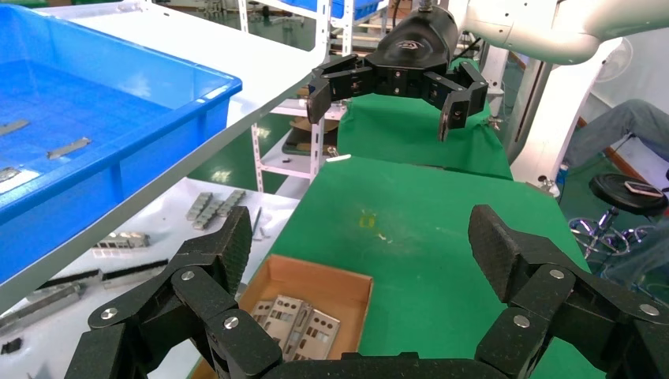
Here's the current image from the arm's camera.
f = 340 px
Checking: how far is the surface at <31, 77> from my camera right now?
approx. 18.1 inches
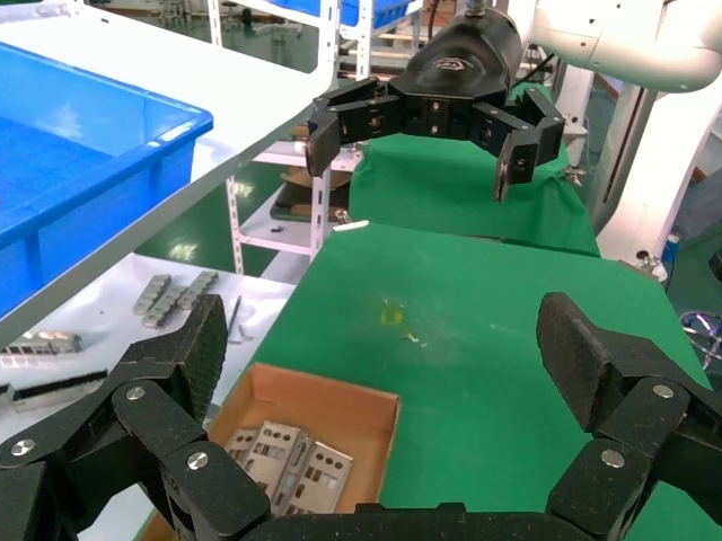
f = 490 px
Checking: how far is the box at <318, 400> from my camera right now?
approx. 22.3 inches
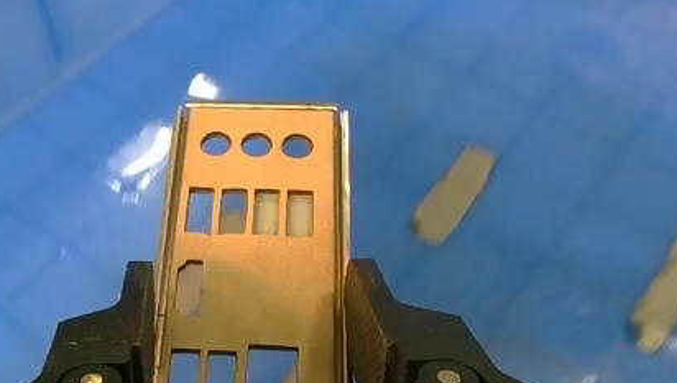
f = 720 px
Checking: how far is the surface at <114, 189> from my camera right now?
approx. 9.8 inches
